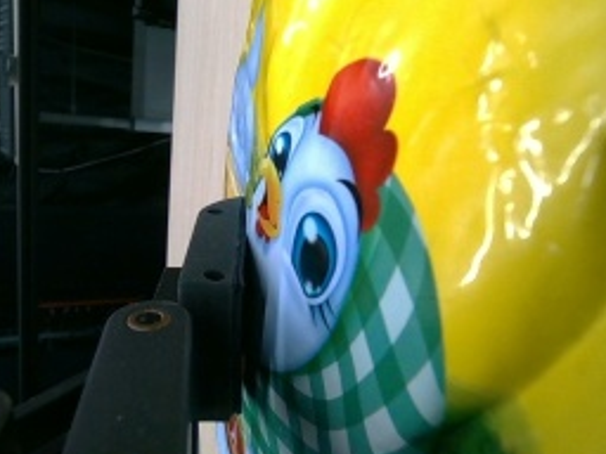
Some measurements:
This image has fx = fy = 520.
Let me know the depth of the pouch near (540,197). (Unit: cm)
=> 5
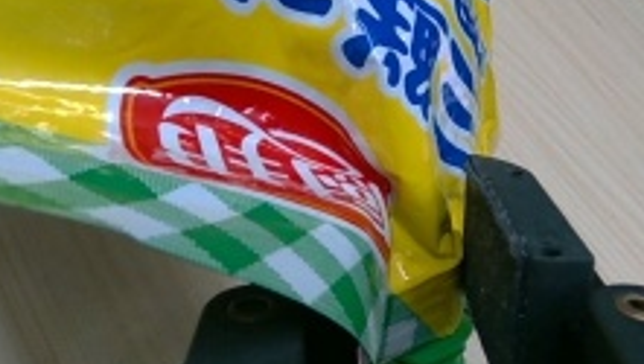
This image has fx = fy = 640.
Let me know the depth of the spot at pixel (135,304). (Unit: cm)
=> 20
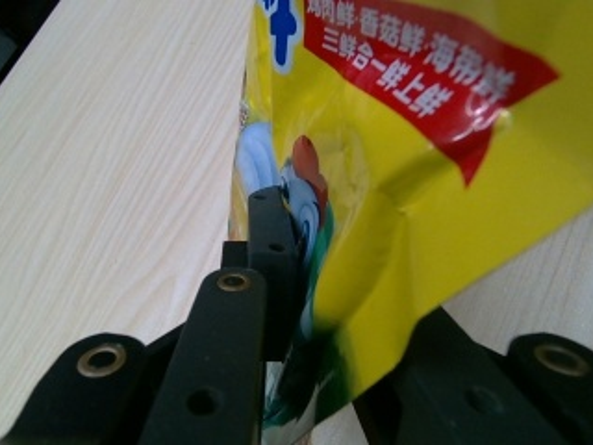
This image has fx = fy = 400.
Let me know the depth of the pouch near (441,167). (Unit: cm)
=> 6
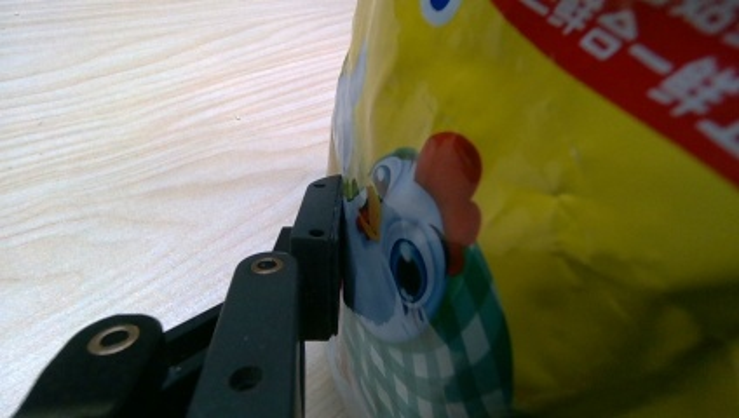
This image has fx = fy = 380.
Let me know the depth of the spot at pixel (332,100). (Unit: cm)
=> 22
